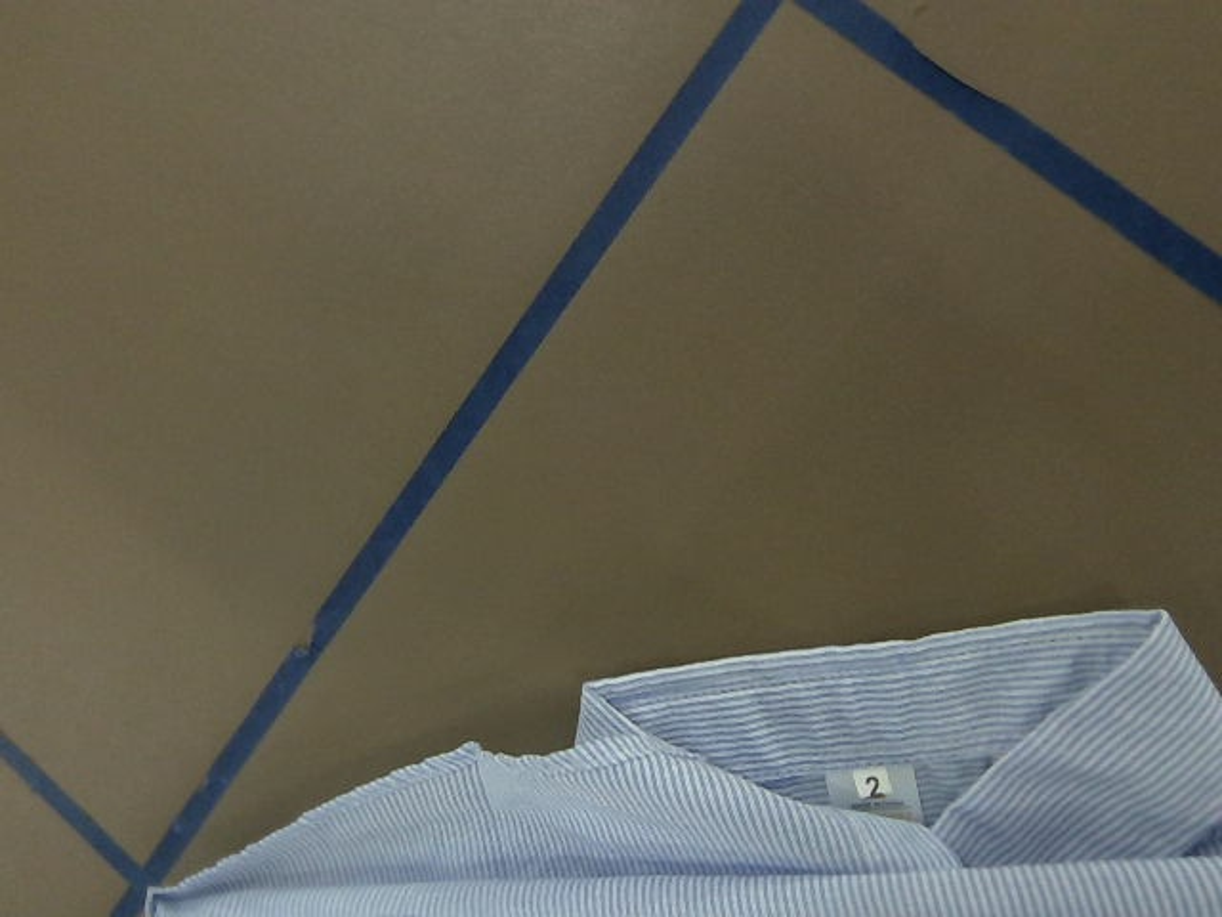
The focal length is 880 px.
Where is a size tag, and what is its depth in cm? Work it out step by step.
Pixel: (881, 791)
Edges: (829, 793), (917, 793)
Apparent size = 917 - 829 = 88 px
Real size ≈ 2.5 cm
Depth = focal length * real size / apparent size = 880 * 2.5 / 88 = 25.0 cm
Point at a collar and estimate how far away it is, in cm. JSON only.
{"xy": [1075, 725], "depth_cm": 24.4}
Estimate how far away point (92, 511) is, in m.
0.324
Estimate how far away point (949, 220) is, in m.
0.244
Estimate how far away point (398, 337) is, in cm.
28.8
